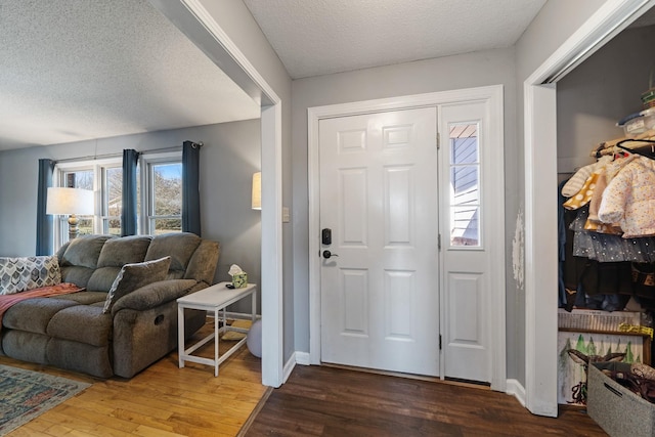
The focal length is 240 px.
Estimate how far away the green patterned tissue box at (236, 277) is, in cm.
223.4
